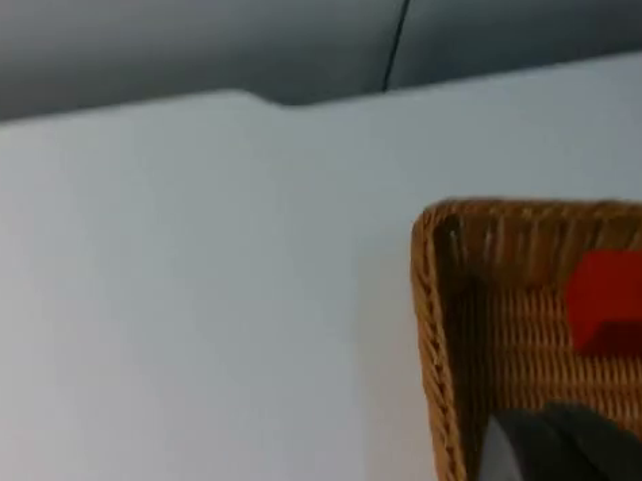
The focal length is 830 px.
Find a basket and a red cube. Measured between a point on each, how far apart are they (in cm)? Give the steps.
Basket: pixel (438, 335), depth ≈ 50.0 cm
Red cube: pixel (614, 300), depth ≈ 52.3 cm
Difference in the image plane ≈ 11.6 cm
Depth difference = 52.3 - 50.0 = 2.3 cm
Total distance = √(difference in the image plane² + depth difference²) = √(11.6² + 2.3²) = 11.8 cm
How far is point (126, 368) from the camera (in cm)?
56.6
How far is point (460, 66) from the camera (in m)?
0.755
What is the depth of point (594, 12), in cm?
73.0
